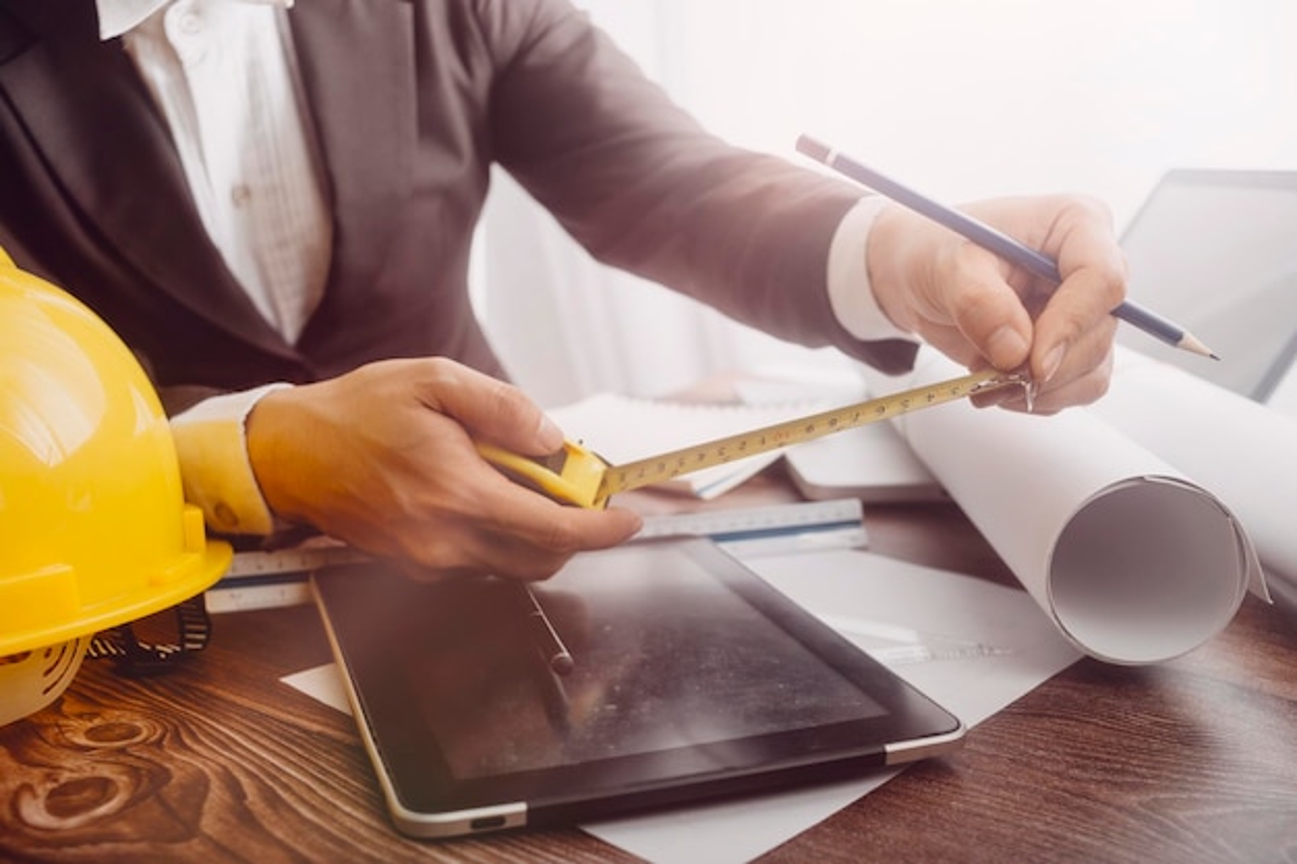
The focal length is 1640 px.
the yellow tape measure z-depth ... 59.1 cm
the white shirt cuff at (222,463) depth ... 62.0 cm
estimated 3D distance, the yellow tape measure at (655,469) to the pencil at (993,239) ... 15.9 cm
